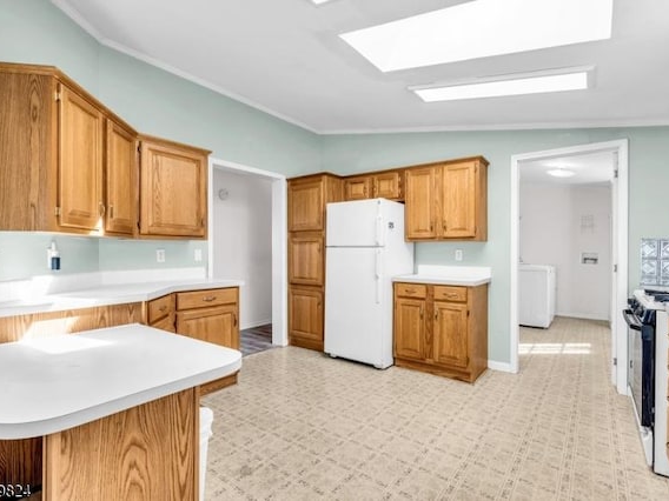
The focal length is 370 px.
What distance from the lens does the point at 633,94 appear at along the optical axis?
270 centimetres

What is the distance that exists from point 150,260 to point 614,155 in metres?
4.22

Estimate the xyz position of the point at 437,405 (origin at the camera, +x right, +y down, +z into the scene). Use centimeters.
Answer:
(81, 122, 292)

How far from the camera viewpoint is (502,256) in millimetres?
3734

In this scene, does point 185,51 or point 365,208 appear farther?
point 365,208

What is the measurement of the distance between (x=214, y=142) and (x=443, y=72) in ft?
7.47

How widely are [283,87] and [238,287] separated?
1908 millimetres

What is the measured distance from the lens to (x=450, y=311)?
3.50 meters

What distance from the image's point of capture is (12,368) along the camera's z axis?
1.26 m

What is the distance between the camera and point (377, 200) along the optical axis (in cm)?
377

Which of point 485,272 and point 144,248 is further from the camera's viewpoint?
point 485,272

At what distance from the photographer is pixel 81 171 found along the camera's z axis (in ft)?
6.89

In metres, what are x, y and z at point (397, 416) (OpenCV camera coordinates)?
(0.46, 1.22, 2.72)

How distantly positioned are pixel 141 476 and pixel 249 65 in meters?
2.97

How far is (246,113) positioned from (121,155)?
1.79 m

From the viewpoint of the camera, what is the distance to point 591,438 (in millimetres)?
2388

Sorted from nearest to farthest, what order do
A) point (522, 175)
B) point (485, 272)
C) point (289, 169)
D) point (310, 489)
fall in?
point (310, 489) → point (485, 272) → point (289, 169) → point (522, 175)

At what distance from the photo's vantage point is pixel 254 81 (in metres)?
3.46

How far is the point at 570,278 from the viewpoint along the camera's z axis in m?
6.56

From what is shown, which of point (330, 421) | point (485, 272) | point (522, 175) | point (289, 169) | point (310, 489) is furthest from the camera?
point (522, 175)

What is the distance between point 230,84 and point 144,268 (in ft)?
6.19

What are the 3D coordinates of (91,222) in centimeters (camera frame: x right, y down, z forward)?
(-143, -16, 224)

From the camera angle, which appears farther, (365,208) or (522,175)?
(522,175)
